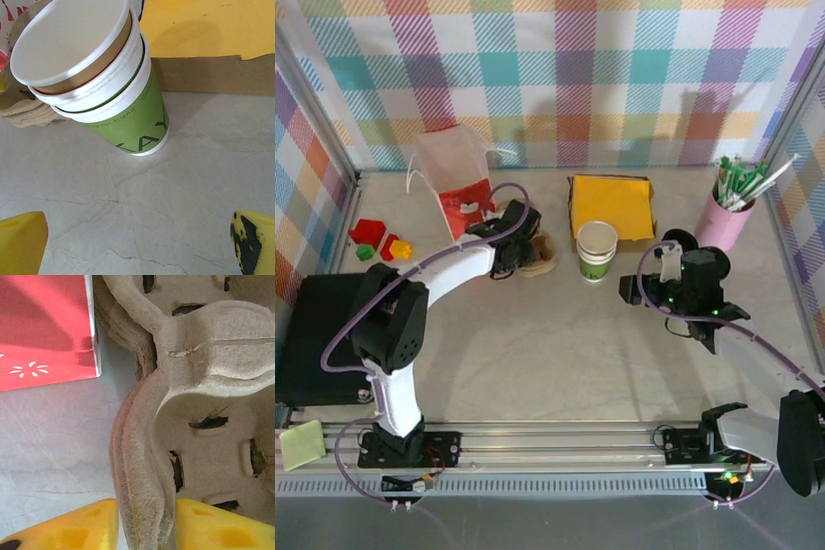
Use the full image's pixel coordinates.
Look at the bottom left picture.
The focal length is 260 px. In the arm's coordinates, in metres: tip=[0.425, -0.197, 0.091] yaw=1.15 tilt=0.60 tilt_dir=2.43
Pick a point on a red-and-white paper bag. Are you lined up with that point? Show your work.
Red-and-white paper bag: at (10, 322)
Where the gripper would land if lowered vertically: (146, 513)
Error right in the image ≈ -0.045 m
Error up in the image ≈ 0.062 m
Image right, in the arm's axes = (cos(yaw), sin(yaw)) = (cos(1.15), sin(1.15)) = (0.408, 0.913)
Image up, in the arm's axes = (-sin(yaw), cos(yaw)) = (-0.913, 0.408)
Move = error right × image right + error up × image up = -0.045 × (0.408, 0.913) + 0.062 × (-0.913, 0.408) = (-0.075, -0.016) m
Goal = tip + move = (0.425, -0.197) + (-0.075, -0.016) = (0.350, -0.213) m
Distance to move = √((-0.075)² + (-0.016)²) = 0.077 m
Lined up (within 0.02 m)? 0.077 ≥ 0.02, so no
